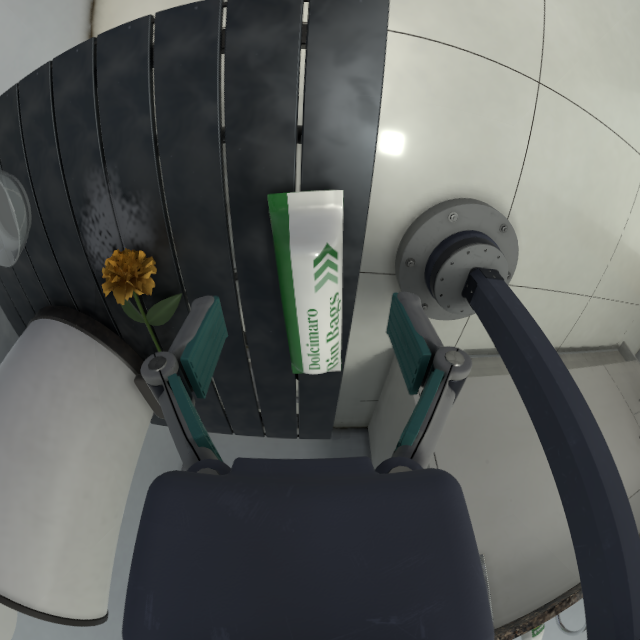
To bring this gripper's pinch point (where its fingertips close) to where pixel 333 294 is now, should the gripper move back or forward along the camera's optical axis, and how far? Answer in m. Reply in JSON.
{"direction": "forward", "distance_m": 0.076}

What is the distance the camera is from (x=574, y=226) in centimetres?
61.0

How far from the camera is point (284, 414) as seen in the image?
0.409 metres

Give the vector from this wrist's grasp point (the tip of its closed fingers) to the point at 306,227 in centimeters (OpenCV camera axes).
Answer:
(-0.2, -6.3, 5.1)

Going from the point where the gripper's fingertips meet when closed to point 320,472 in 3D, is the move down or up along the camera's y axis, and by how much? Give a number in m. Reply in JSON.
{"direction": "down", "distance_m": 0.033}

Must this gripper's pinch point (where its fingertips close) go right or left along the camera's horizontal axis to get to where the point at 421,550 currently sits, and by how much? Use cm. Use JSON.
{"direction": "right", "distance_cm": 2.5}

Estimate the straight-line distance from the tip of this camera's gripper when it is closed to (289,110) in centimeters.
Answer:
14.9

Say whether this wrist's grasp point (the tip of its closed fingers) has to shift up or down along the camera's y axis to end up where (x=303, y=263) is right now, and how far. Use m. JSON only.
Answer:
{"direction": "up", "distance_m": 0.037}

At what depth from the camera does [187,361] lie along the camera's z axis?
0.320ft

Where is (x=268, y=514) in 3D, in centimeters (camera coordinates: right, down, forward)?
(-1.0, 3.6, 4.4)

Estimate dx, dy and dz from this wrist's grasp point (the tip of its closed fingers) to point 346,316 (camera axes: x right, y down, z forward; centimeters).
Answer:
(3.3, -0.4, 15.0)

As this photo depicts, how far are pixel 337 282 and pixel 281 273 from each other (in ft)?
0.136

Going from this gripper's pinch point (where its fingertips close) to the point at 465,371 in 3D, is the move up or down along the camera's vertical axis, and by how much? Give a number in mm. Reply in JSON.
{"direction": "down", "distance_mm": 18}

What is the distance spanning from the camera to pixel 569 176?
514 mm

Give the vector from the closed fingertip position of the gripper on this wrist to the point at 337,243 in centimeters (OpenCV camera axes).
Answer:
(1.9, -5.2, 5.3)

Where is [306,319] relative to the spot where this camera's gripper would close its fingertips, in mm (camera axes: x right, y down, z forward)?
(-4, 0, 83)

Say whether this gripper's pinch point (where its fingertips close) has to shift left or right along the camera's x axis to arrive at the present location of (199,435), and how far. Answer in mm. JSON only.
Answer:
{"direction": "left", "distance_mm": 28}

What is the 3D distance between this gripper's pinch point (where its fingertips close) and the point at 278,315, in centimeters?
15.2

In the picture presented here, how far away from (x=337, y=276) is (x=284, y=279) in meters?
0.038

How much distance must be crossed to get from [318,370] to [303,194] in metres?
0.152
